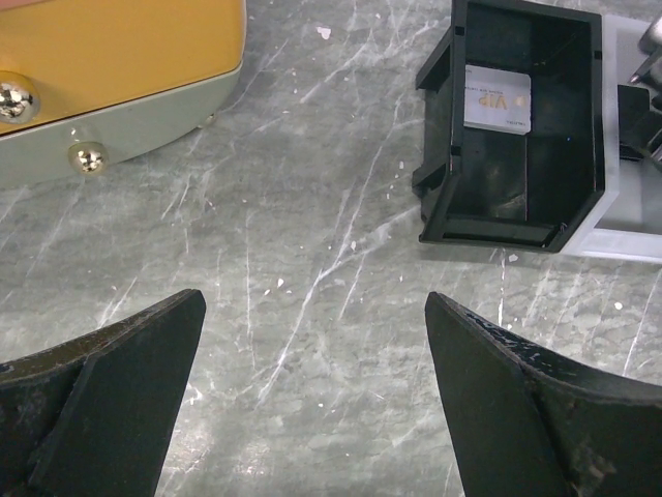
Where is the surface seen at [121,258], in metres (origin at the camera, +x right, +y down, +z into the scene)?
(-0.161, 0.006, 0.311)

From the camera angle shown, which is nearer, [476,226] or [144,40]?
[144,40]

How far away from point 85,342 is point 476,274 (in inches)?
12.50

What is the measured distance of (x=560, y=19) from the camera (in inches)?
11.98

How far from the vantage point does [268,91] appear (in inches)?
13.47

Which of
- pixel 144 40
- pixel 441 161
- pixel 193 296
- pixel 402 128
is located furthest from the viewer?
pixel 402 128

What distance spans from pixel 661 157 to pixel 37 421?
328 mm

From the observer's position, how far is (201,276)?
31.8cm

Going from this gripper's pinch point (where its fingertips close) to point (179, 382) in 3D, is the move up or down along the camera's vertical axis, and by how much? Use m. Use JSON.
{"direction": "down", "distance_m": 0.022}

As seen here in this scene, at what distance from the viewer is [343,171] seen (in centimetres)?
34.4

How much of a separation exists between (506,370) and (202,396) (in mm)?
276

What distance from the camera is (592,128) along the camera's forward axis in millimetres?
296

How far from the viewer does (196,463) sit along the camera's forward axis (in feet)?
0.99

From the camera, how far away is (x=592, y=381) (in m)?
0.07

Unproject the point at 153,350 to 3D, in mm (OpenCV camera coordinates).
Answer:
(-47, 26, 106)

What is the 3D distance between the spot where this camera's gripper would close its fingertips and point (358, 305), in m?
0.19

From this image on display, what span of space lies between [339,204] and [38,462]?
0.29 meters

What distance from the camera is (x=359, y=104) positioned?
353 mm

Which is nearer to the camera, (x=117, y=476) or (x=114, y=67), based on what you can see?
(x=117, y=476)

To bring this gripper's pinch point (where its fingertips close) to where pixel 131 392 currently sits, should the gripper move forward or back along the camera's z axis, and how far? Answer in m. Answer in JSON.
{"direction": "back", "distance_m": 0.054}

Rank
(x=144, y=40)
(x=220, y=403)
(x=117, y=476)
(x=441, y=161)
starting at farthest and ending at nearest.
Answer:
1. (x=220, y=403)
2. (x=441, y=161)
3. (x=144, y=40)
4. (x=117, y=476)

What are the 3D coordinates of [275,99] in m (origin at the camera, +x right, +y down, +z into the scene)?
(-0.046, -0.128, 0.342)

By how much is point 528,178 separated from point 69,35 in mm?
351

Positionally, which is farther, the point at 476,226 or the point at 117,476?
the point at 476,226

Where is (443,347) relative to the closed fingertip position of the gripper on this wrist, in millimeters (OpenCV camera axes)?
(34, 11, -22)

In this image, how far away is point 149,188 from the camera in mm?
319

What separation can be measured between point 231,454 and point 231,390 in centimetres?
4.7
